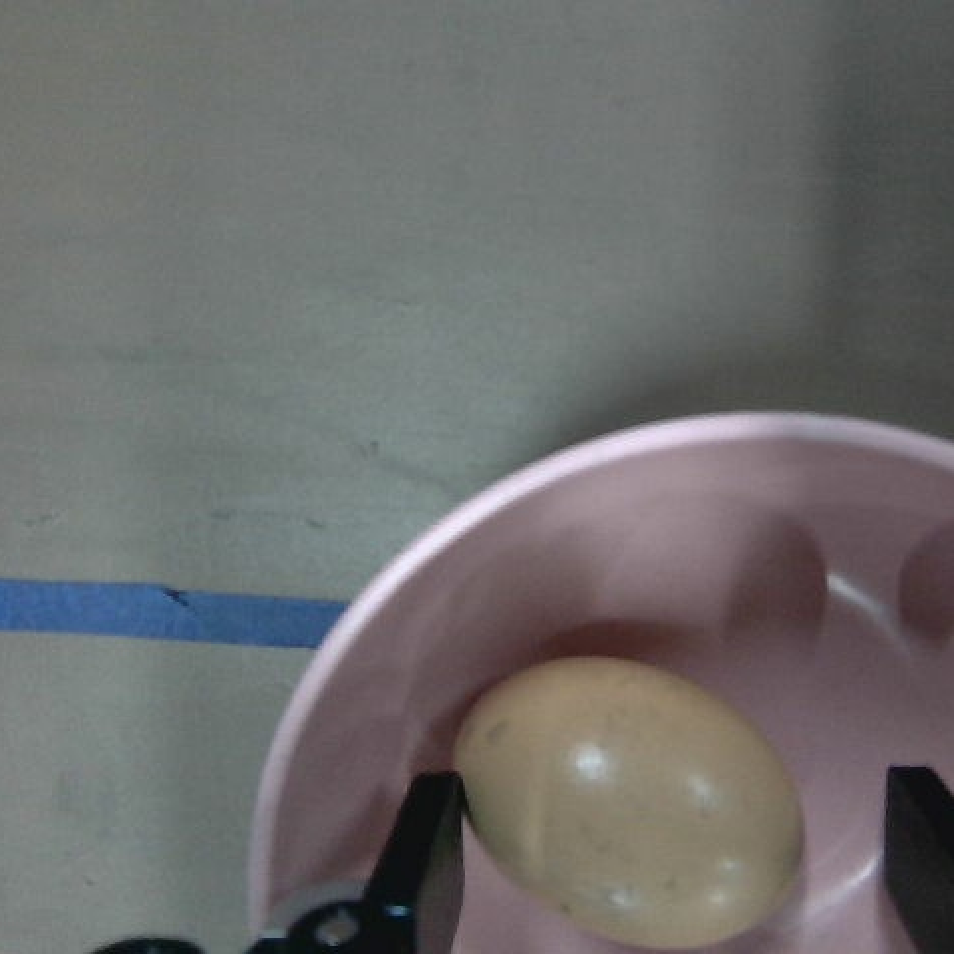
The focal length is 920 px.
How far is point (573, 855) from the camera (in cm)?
13.8
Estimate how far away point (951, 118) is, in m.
0.158
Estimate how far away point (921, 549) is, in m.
0.145
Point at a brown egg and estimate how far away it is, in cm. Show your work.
Position in the image: (629, 799)
Edges: (481, 698), (779, 900)
Size in pixels = sqrt((779 - 481)^2 + (900 - 698)^2) = 360 px
True size: about 5.5 cm
Distance = focal length * true size / size in pixels = 920 * 5.5 / 360 = 14.1 cm
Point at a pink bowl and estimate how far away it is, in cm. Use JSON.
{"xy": [881, 591], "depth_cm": 15.9}
